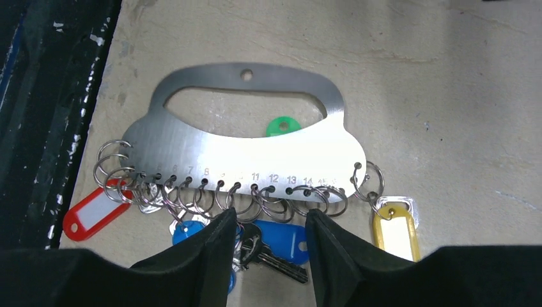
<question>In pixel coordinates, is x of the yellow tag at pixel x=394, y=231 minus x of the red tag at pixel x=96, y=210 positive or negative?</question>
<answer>positive</answer>
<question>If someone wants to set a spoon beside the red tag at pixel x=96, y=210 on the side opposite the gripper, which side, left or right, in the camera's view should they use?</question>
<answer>left</answer>
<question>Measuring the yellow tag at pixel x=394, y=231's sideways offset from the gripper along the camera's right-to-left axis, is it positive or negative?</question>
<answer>negative</answer>
